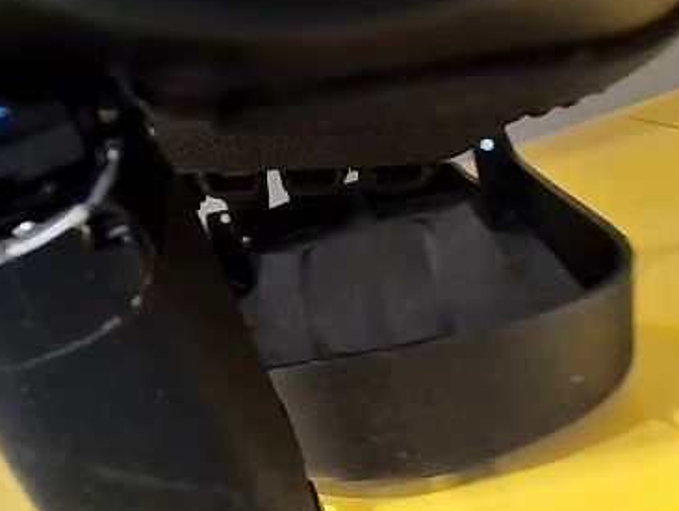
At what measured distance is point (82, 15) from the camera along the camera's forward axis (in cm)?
4.4

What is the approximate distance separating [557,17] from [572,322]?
61 mm

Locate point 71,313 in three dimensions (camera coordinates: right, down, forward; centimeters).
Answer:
(-2.3, 0.5, 4.4)

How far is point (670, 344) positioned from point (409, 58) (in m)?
0.125

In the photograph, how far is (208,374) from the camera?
0.174 feet

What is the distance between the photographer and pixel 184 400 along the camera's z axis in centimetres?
5.1

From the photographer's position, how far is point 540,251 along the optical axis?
0.137 metres

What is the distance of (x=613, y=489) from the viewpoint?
0.113 meters

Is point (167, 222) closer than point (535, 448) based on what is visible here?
Yes

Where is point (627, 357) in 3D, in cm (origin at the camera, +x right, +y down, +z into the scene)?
(5.6, 2.1, 11.9)

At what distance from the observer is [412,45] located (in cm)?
5.5

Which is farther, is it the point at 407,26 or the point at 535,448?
the point at 535,448

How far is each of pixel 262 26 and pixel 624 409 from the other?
0.119 m

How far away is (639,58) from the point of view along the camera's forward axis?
6.6 cm

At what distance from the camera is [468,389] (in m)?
0.095

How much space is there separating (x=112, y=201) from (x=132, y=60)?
0.044ft

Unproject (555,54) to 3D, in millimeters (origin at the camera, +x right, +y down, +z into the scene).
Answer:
(21, -19, 61)

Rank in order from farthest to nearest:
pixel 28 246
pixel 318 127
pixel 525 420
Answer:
pixel 525 420, pixel 318 127, pixel 28 246

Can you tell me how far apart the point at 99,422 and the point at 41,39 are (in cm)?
3.3

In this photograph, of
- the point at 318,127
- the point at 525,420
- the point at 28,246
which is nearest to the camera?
the point at 28,246

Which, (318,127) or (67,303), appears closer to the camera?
(67,303)

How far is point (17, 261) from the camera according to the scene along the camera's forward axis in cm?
4.2

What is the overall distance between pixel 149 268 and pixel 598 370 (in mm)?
94
